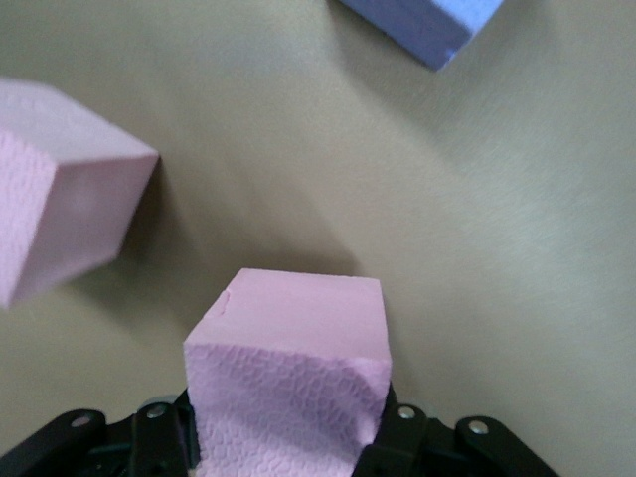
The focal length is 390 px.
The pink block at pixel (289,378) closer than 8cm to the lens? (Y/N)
N.
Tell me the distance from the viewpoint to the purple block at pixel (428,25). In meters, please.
0.118m.
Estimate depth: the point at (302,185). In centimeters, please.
17.4cm.
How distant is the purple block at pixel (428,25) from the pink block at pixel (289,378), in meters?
0.114m.
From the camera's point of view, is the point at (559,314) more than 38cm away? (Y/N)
N.
